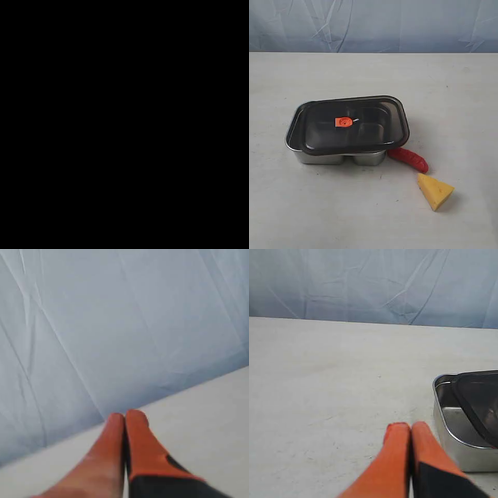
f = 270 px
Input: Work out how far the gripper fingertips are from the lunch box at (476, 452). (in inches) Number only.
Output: 9.4
